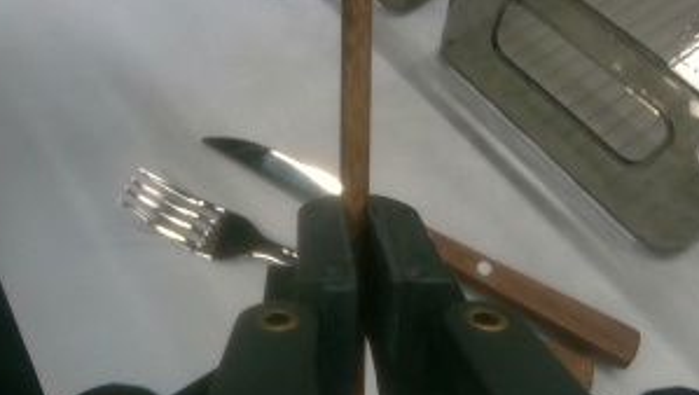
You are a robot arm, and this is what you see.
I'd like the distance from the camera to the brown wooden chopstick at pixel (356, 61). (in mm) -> 85
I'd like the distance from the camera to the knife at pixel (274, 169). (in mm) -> 240
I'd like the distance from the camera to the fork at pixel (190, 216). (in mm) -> 228
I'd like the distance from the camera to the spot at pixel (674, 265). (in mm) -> 224
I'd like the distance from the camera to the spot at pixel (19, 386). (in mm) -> 228
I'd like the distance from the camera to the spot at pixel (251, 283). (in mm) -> 214
